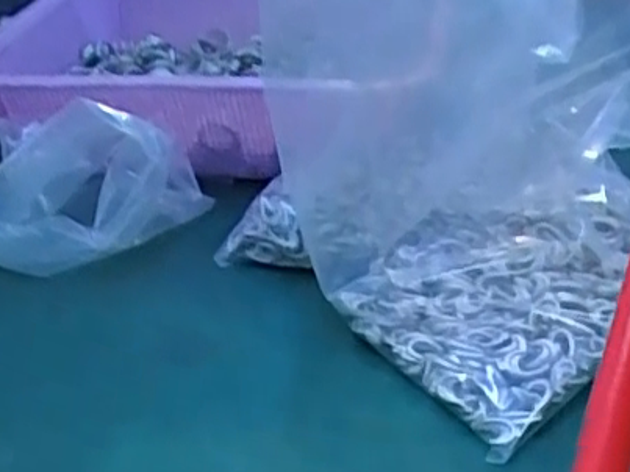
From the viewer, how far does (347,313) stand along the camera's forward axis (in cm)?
43.0

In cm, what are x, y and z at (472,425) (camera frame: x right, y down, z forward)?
(6.6, 7.9, 37.0)

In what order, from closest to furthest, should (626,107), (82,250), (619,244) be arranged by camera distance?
(626,107)
(619,244)
(82,250)

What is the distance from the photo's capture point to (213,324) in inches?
18.20

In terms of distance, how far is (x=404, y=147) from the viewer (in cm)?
47.3

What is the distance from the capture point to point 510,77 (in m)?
0.38

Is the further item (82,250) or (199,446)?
(82,250)

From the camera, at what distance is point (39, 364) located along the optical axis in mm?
436

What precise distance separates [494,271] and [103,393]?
0.19m

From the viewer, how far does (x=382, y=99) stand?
471mm

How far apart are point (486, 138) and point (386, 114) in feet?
0.22

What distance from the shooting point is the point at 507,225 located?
44.0cm

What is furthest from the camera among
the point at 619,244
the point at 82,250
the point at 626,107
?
the point at 82,250

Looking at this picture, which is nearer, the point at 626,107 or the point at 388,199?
the point at 626,107

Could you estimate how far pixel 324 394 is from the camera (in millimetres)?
406

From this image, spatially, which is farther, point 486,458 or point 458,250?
point 458,250

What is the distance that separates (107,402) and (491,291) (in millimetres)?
186

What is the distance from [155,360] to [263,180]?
175mm

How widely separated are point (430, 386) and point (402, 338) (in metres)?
0.03

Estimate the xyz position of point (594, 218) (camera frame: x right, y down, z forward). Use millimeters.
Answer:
(138, -9, 436)

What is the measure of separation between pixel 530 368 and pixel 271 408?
117 mm

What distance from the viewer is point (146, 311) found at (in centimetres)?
46.0

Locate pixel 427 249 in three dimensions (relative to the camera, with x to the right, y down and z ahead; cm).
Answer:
(5.7, 0.7, 44.8)
